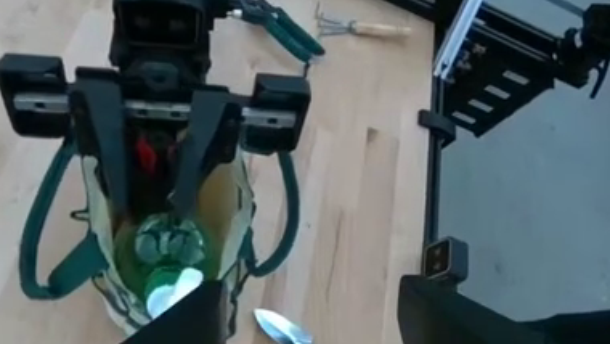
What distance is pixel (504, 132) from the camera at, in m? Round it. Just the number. 2.27
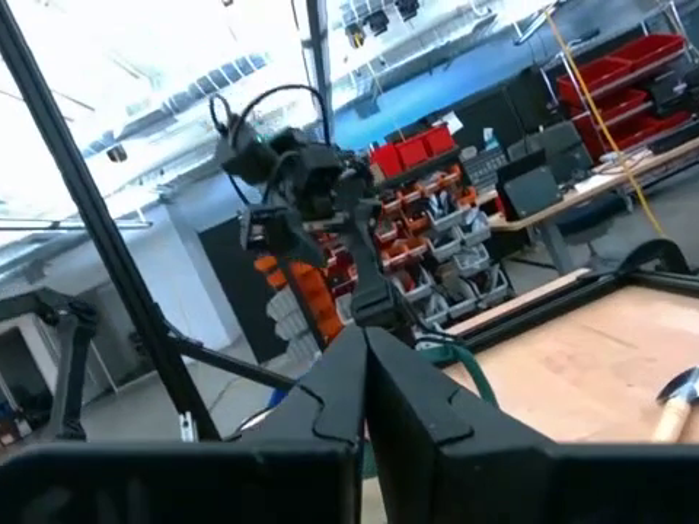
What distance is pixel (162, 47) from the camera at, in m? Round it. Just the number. 3.58
